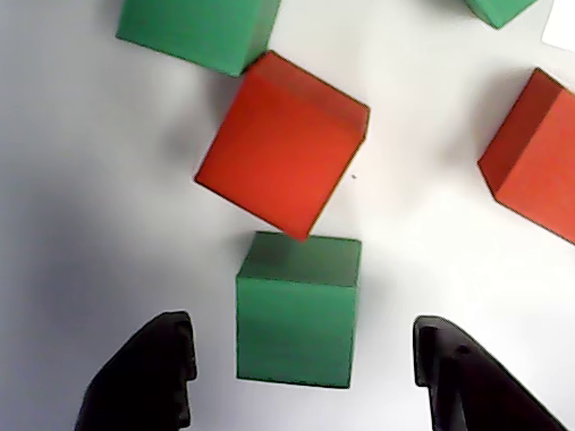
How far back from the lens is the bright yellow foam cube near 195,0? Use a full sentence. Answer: I don't see the bright yellow foam cube anywhere in the frame.
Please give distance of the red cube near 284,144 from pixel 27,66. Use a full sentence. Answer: The 3D distance between the red cube near 284,144 and pixel 27,66 comes to 60 mm.
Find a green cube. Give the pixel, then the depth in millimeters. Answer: 298,310, 104 mm
